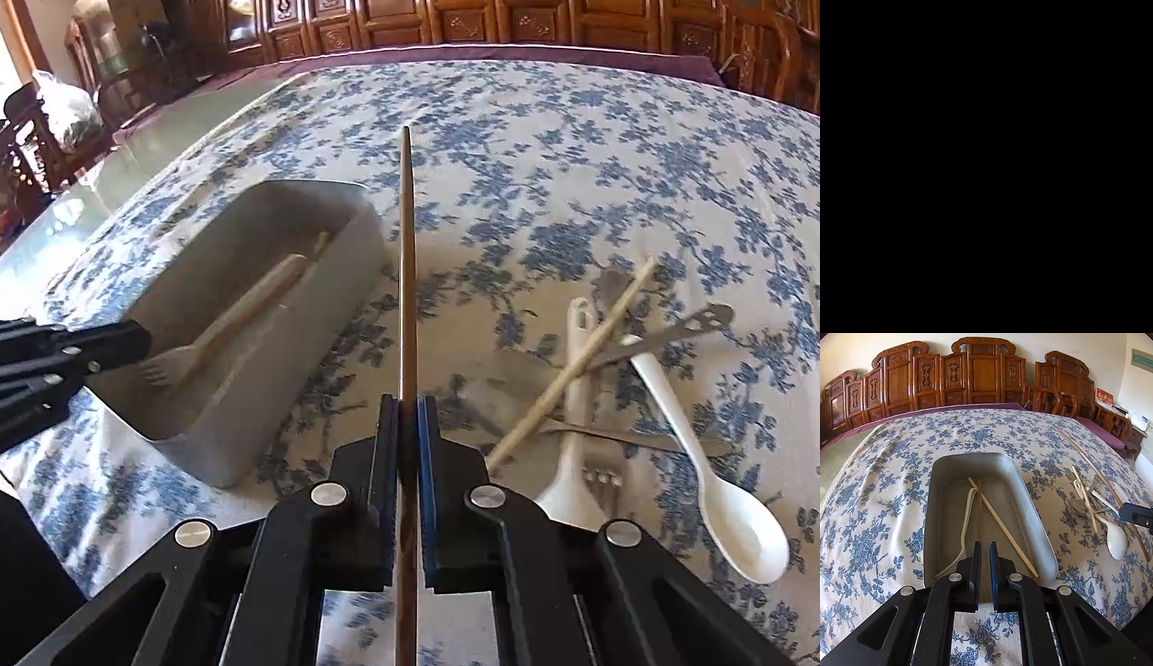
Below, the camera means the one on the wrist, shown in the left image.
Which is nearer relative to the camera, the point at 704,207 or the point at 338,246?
the point at 338,246

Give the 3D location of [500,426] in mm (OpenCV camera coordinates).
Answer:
(45, 46, 210)

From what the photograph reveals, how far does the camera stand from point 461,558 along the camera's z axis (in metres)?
0.071

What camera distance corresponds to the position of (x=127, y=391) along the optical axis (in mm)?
243

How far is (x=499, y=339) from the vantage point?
0.802 ft

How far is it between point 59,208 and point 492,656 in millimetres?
899

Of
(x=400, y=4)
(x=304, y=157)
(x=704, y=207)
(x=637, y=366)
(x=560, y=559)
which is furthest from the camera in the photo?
(x=400, y=4)

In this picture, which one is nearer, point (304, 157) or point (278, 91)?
point (304, 157)

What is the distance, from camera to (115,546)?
0.189 metres

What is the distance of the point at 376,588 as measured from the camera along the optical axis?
0.069 metres

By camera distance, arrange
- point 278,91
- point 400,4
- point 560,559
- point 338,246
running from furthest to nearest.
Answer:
point 400,4 > point 278,91 > point 338,246 > point 560,559

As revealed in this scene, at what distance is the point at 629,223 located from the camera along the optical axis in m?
0.287

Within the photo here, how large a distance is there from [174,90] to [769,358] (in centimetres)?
205.9

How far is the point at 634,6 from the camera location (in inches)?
32.03

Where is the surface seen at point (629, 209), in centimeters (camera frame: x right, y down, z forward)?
(17.1, -9.3, 29.8)

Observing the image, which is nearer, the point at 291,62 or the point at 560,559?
the point at 560,559

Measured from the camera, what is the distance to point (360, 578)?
69 mm

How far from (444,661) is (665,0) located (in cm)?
137.3

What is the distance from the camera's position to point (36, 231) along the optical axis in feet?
1.818

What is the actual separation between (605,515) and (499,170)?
29.2cm

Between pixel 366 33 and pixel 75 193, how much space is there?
107.8 centimetres

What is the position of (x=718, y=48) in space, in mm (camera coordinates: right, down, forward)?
(850, -753, 767)

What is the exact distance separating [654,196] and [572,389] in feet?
0.671
